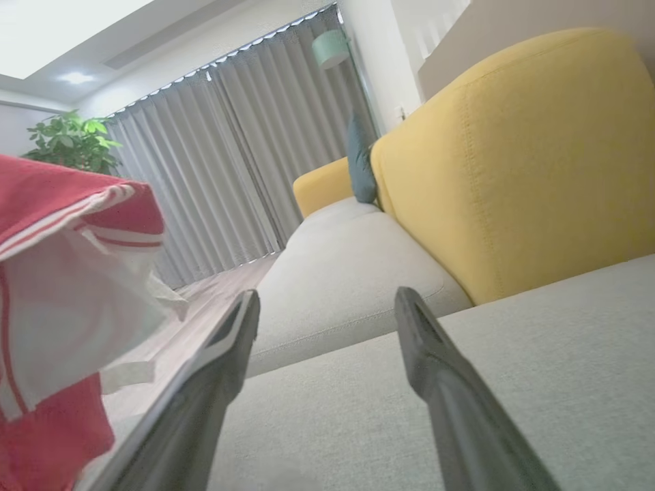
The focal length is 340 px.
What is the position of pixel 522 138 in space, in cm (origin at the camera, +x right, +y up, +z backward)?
(27.3, 15.0, -48.3)

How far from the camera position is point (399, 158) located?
100.6 cm

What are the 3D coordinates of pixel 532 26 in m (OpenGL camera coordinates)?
(0.434, 0.463, -0.736)

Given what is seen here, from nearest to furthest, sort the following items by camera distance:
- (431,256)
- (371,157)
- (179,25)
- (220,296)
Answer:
(431,256)
(371,157)
(220,296)
(179,25)

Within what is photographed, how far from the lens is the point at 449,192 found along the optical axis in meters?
0.572

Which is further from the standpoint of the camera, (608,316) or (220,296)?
(220,296)

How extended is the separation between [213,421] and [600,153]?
60.1 centimetres

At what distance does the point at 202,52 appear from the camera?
3512mm

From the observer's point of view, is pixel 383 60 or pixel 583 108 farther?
pixel 383 60

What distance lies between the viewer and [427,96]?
166.7 centimetres

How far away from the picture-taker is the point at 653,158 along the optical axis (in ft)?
1.568

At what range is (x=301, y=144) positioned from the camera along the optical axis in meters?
3.693

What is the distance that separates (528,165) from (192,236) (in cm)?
391.4

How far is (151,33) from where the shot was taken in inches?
125.72

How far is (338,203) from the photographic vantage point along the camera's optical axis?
2776 millimetres

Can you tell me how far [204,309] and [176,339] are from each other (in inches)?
19.79

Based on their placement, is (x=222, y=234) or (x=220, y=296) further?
(x=222, y=234)

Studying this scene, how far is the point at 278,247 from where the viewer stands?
383.9cm

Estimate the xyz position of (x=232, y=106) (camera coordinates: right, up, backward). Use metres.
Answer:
(-1.007, 1.461, -3.649)

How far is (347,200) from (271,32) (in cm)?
202.7

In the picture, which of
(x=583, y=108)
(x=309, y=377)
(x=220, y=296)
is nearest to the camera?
(x=309, y=377)

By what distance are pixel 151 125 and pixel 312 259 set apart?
11.474 feet

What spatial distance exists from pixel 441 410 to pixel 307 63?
12.938 ft
